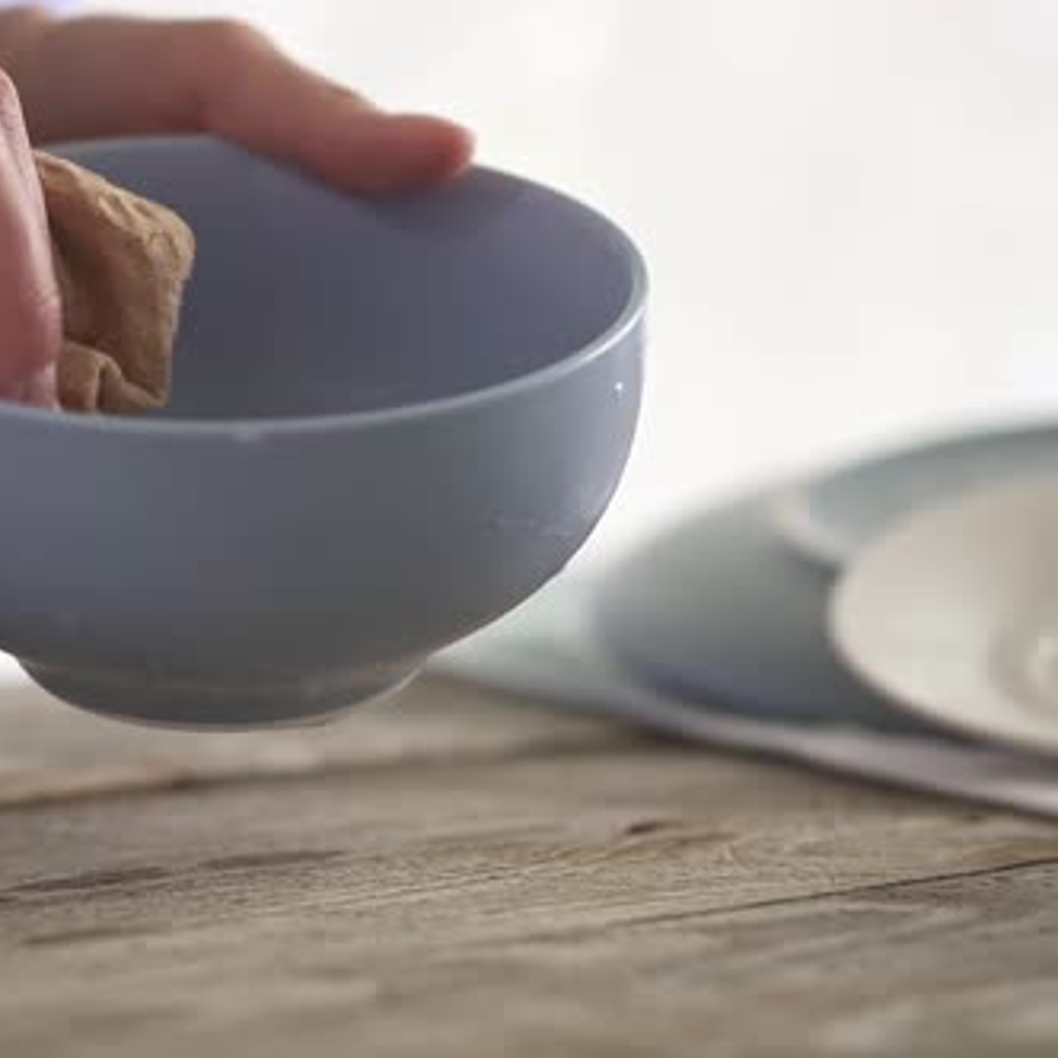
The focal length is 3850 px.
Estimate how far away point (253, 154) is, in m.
0.785
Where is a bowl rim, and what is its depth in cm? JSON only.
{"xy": [326, 422], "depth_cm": 63.4}
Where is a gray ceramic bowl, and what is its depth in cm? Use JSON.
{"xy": [282, 450], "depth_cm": 63.1}
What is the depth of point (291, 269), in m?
0.775
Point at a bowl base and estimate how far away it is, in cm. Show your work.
Location: (224, 696)
Edges: (33, 680), (422, 667)
Apparent size = sqrt((422 - 33)^2 + (680 - 667)^2) = 389 px
Actual size: about 7.0 cm
Distance = focal length * actual size / apparent size = 3850 * 7.0 / 389 = 69.3 cm
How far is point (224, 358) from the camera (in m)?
0.777
